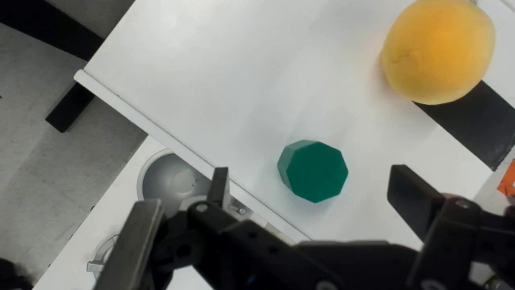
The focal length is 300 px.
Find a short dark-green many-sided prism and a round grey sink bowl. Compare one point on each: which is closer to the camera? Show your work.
Short dark-green many-sided prism: pixel (314, 171), depth ~ 18.9 cm
Round grey sink bowl: pixel (172, 182), depth ~ 61.4 cm
Compare the depths: 18.9 < 61.4
Closer: short dark-green many-sided prism
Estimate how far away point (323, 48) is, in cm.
22.8
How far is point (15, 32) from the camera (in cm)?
98.0
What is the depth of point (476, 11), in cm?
16.7
